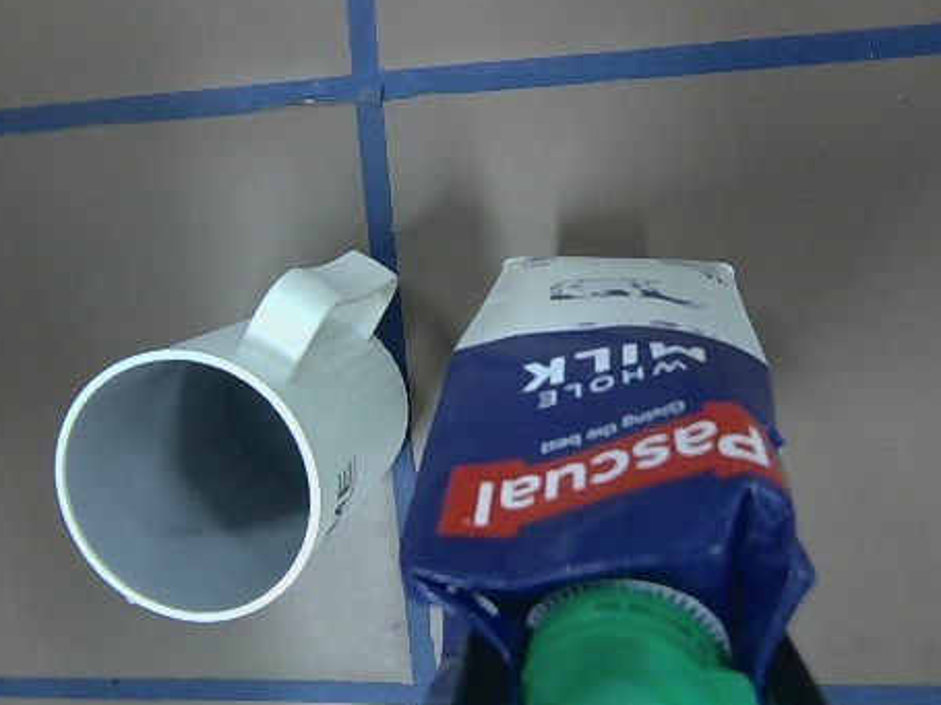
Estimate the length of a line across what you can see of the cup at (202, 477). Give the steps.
Real span ≈ 11.8 cm
Endpoints: (76, 545), (397, 374)
Span in the image = sqrt((397 - 76)^2 + (545 - 374)^2) = 364 px
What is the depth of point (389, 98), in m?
0.342
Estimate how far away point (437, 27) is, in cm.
33.5
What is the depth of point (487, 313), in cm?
23.5
